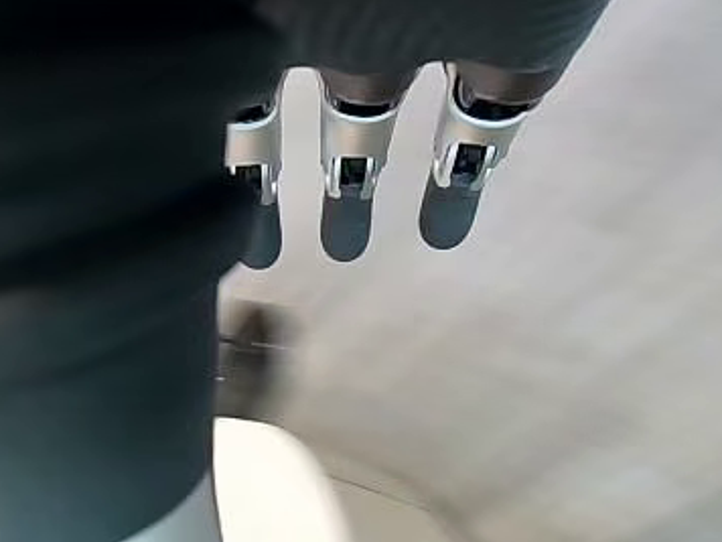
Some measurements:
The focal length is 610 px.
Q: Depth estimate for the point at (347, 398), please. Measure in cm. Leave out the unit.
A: 89.5
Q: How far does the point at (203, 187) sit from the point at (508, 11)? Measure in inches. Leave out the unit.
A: 1.7
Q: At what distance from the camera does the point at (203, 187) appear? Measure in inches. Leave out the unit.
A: 2.4
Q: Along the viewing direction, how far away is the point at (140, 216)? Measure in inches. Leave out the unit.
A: 2.2
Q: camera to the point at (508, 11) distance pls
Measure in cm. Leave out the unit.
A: 7.9
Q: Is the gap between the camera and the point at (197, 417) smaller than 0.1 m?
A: yes
